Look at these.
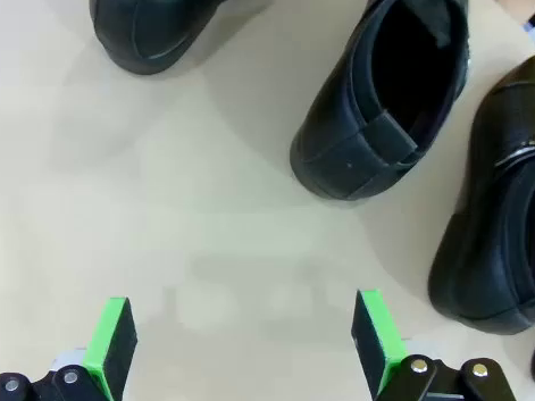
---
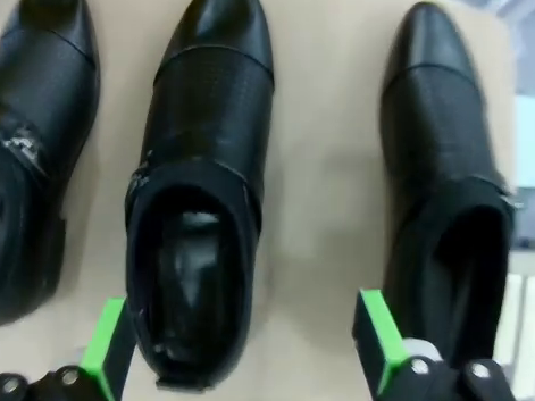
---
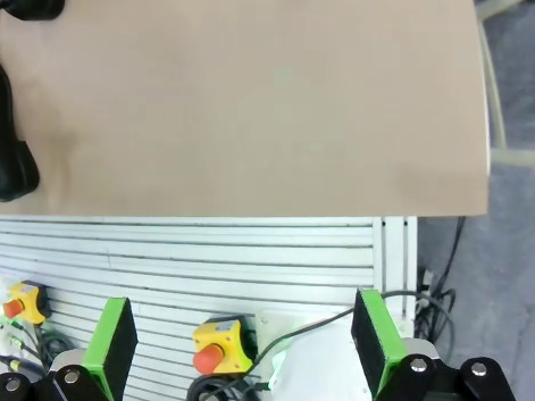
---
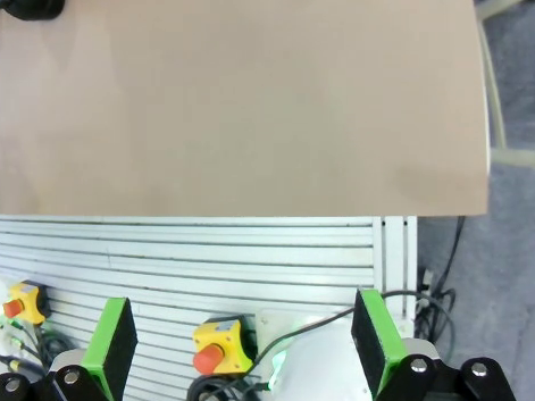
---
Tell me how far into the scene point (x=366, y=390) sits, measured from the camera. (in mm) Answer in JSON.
{"answer_mm": 477}
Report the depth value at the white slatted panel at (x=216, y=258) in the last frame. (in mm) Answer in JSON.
{"answer_mm": 645}
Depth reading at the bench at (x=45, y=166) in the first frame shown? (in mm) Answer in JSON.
{"answer_mm": 239}
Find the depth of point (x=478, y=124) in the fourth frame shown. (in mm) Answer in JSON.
{"answer_mm": 358}
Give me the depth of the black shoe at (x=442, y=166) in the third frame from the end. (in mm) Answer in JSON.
{"answer_mm": 220}
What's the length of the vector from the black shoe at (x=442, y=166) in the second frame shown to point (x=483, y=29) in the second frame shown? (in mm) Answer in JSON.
{"answer_mm": 182}
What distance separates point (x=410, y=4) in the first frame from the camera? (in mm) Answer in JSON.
{"answer_mm": 220}
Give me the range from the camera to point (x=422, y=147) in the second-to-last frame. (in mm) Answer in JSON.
{"answer_mm": 382}
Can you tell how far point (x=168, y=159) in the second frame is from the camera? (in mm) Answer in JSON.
{"answer_mm": 205}
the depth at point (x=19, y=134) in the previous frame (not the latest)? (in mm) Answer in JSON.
{"answer_mm": 557}
